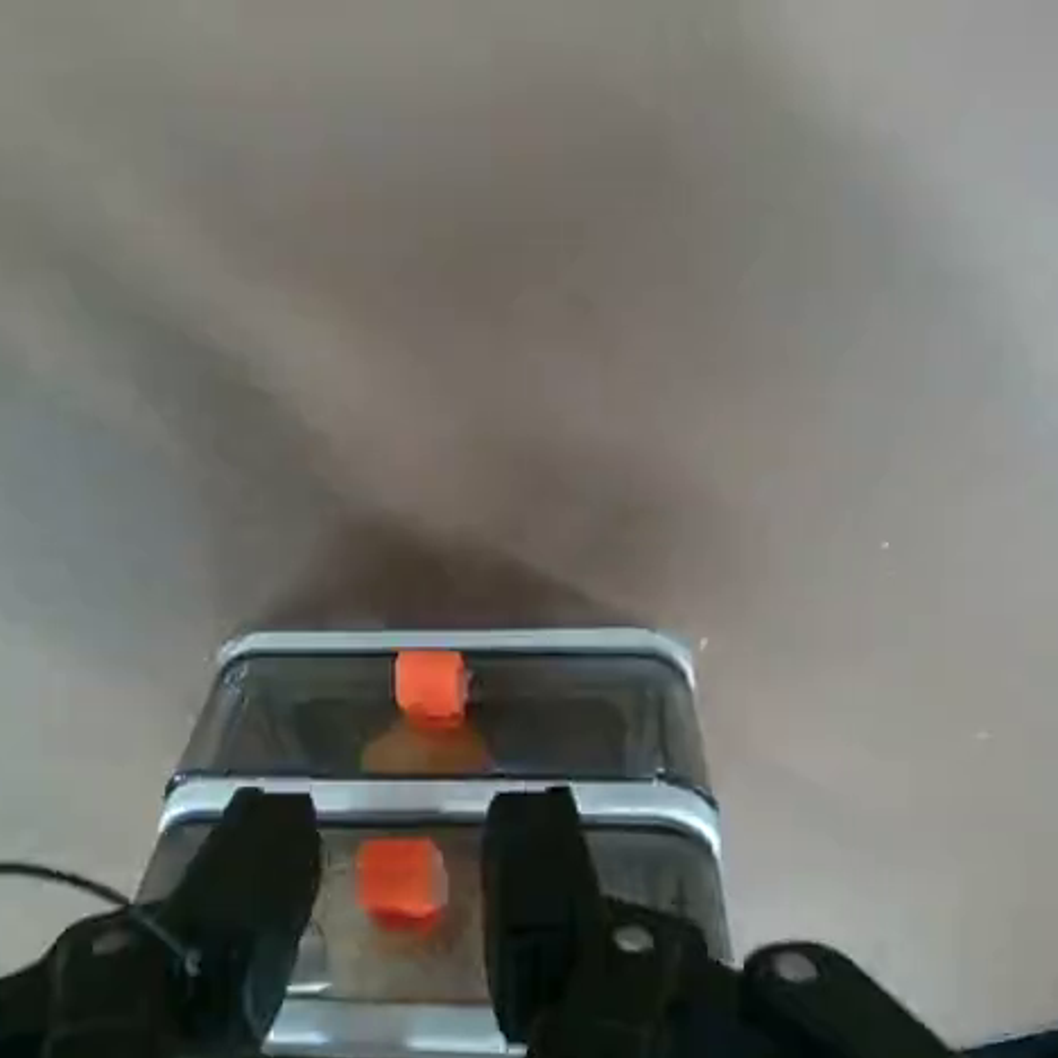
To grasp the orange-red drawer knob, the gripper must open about 18 mm.
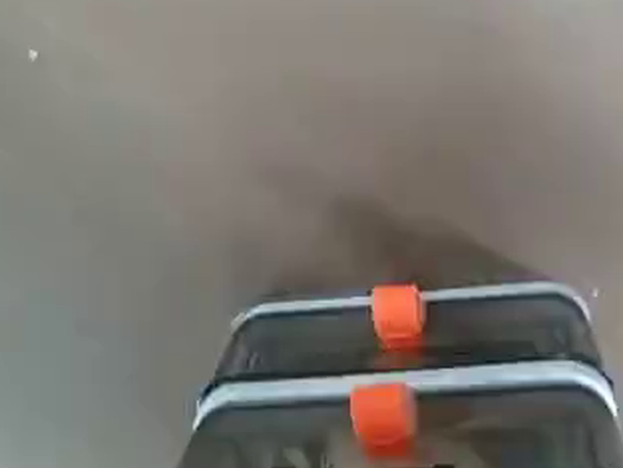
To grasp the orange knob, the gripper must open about 17 mm.
